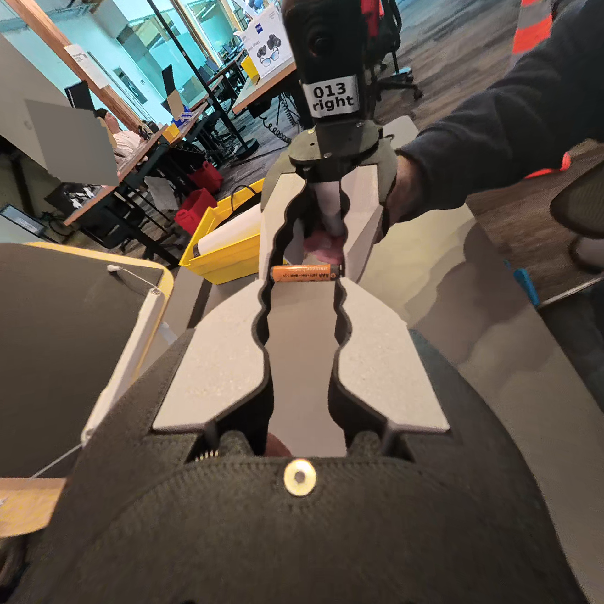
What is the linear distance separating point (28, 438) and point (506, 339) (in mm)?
503

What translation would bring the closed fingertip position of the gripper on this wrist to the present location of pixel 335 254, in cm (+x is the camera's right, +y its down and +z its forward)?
(3.1, -3.4, 9.7)

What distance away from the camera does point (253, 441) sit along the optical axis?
0.959 ft

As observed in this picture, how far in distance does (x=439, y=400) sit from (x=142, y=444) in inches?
2.91

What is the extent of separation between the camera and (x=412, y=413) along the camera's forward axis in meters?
0.064

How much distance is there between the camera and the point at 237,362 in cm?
7.9

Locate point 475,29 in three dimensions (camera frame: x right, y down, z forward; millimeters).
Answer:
(1523, -2386, 2221)

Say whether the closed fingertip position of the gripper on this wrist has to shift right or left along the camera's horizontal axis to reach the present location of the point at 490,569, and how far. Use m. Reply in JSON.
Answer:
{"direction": "right", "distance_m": 0.029}

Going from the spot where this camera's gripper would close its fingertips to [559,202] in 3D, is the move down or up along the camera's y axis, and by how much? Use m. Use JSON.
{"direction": "up", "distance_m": 0.093}

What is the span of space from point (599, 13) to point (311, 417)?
48.4 cm

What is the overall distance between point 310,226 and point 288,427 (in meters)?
0.270

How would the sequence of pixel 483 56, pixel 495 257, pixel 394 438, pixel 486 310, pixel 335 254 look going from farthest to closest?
pixel 483 56 → pixel 495 257 → pixel 486 310 → pixel 335 254 → pixel 394 438

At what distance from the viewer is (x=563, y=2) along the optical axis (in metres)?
1.177

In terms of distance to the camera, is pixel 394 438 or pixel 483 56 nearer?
pixel 394 438

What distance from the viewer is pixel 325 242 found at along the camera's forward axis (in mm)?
227

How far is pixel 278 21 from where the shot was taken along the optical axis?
1.378 metres

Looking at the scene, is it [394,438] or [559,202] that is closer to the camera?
[394,438]

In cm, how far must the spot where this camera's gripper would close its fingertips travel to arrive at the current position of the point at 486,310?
27.1

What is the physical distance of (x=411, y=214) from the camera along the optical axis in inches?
11.03

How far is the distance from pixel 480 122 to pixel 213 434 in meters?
0.358

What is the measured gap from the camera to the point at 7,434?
0.815 feet

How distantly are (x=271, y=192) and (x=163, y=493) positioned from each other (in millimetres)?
189

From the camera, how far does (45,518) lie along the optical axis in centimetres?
22.9

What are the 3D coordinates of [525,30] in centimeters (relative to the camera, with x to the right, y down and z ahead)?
(77.7, -94.7, 88.2)

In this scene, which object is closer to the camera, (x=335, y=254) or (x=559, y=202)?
(x=335, y=254)

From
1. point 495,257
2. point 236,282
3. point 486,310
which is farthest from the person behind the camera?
point 236,282

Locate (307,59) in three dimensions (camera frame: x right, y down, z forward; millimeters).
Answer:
(4, -161, 168)
